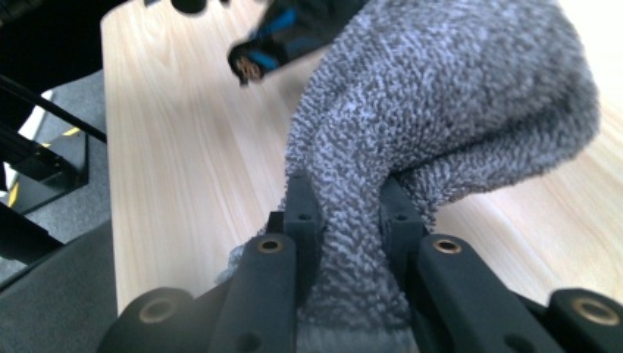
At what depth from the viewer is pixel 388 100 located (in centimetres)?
8.6

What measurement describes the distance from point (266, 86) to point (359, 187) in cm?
21.0

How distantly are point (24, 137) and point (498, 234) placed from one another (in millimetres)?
1541

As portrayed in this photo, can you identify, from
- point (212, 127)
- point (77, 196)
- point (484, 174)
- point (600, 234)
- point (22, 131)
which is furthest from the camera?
point (22, 131)

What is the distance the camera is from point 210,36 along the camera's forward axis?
32.8cm

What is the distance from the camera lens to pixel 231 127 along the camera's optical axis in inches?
10.14

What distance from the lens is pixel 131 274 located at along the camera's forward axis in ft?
0.700

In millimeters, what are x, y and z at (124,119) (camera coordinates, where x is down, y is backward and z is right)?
(-52, -296, -174)

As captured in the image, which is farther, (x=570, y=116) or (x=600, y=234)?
(x=600, y=234)

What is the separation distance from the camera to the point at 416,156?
3.61 inches

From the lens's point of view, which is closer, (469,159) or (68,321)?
(469,159)

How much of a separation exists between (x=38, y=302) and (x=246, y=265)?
34.3 cm

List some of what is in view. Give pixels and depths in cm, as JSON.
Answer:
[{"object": "cloth", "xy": [441, 94], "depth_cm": 8.3}]

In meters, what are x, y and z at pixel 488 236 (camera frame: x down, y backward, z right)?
(0.032, -0.172, 0.096)

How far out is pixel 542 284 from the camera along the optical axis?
155 millimetres

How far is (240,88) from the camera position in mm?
277

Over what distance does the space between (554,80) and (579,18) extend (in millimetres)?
216

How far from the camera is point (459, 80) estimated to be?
8.2 cm
